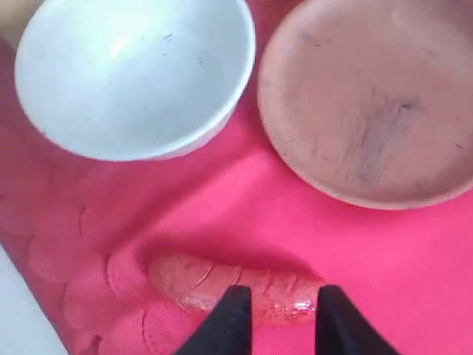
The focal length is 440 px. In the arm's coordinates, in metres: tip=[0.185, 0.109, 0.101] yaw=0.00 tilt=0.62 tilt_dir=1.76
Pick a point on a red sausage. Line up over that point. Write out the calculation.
Red sausage: pixel (193, 281)
Going straight down, the gripper lands at: (306, 314)
Gap right in the image ≈ -0.057 m
Gap up in the image ≈ 0.015 m
Image right, in the arm's axes = (cos(yaw), sin(yaw)) = (cos(0.00), sin(0.00)) = (1.000, 0.000)
Image up, in the arm's axes = (-sin(yaw), cos(yaw)) = (0.000, 1.000)
Move = gap right × image right + gap up × image up = -0.057 × (1.000, 0.000) + 0.015 × (0.000, 1.000) = (-0.057, 0.015) m
Goal = tip + move = (0.185, 0.109) + (-0.057, 0.015) = (0.128, 0.124) m
Length of the move = √((-0.057)² + 0.015²) = 0.059 m
Lined up already (within 0.02 m)? 0.059 ≥ 0.02, so no
